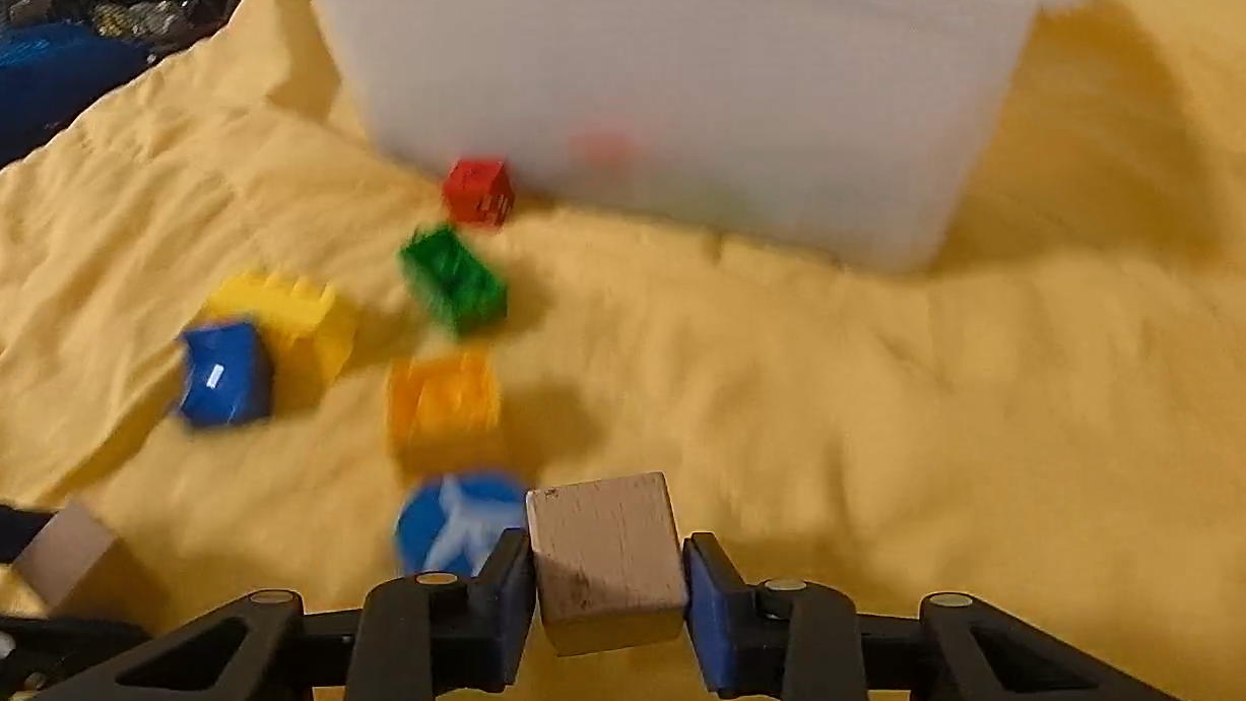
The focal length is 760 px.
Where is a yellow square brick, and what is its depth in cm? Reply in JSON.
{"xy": [445, 426], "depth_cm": 20.0}
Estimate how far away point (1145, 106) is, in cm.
28.9
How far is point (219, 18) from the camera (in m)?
0.854
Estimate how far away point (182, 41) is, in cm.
77.3
